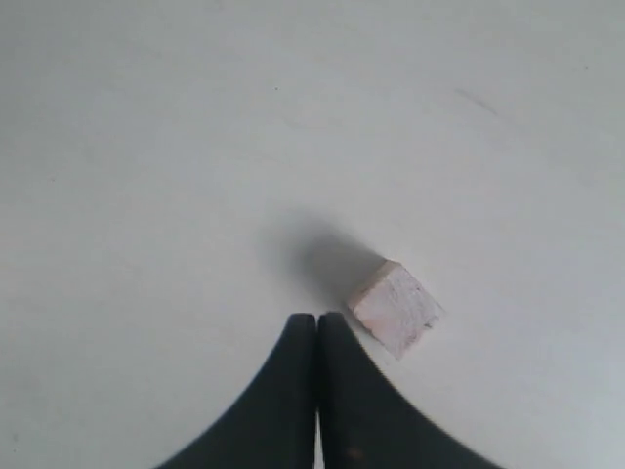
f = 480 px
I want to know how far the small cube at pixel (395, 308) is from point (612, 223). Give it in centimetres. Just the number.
15.8
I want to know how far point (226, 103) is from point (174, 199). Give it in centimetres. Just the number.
7.0
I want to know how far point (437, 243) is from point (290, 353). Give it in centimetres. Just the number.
23.0
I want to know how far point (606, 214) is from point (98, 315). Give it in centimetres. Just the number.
32.9
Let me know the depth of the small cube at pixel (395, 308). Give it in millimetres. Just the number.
269
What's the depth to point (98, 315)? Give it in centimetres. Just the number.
30.6
